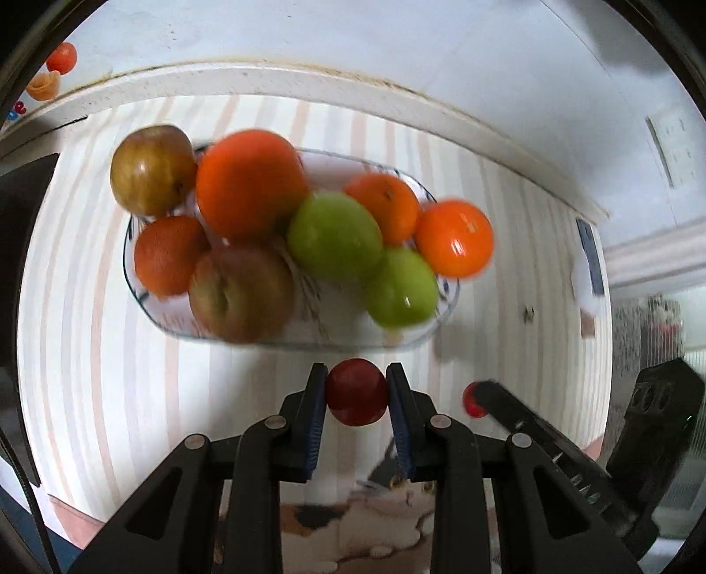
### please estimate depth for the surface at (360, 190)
about 18.7 centimetres

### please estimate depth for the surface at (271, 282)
about 14.0 centimetres

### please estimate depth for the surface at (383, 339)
about 20.6 centimetres

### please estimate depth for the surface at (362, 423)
about 10.9 centimetres

